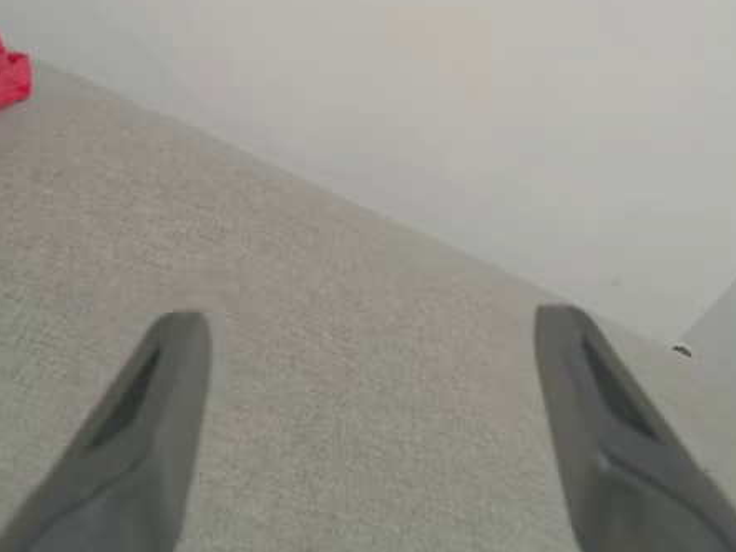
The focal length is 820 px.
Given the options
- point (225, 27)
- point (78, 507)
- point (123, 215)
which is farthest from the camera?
point (225, 27)

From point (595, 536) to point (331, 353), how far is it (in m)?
0.25

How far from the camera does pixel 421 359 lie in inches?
13.89

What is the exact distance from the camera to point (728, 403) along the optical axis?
1.485 feet

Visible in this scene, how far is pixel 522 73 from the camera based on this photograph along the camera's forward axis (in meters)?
0.65

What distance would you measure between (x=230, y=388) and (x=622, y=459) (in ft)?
0.75

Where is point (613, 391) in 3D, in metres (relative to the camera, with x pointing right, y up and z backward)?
(0.025, -0.012, -0.085)

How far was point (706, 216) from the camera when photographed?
744 mm

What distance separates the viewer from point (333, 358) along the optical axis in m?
0.33

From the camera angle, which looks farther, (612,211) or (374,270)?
(612,211)

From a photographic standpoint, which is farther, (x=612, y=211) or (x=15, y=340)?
(x=612, y=211)

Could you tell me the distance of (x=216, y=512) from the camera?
253 mm

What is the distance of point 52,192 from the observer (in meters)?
0.34

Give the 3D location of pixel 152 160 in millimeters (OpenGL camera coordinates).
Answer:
(-104, 56, -390)

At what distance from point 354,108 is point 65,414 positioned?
1.495ft

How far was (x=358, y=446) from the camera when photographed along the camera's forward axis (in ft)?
0.97

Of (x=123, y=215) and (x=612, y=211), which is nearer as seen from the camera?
(x=123, y=215)

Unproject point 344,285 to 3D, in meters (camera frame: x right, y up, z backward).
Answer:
(-0.011, -0.004, -0.375)

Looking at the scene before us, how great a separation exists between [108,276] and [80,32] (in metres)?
0.38

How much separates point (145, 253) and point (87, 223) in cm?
2.7

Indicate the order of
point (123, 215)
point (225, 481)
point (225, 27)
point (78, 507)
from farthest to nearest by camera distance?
1. point (225, 27)
2. point (123, 215)
3. point (225, 481)
4. point (78, 507)

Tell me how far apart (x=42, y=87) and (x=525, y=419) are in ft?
0.93

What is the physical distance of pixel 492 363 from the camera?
1.236ft
